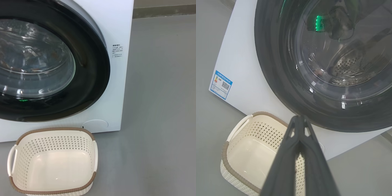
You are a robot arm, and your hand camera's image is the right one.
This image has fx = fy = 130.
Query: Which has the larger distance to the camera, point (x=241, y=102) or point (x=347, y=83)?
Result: Point (x=241, y=102)
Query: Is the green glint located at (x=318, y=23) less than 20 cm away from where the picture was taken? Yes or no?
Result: No
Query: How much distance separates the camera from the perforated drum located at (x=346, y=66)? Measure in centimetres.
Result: 39.9 cm
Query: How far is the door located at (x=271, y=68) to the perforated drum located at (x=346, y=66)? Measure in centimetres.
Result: 22.6 cm
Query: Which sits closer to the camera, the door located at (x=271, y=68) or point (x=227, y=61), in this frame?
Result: The door located at (x=271, y=68)
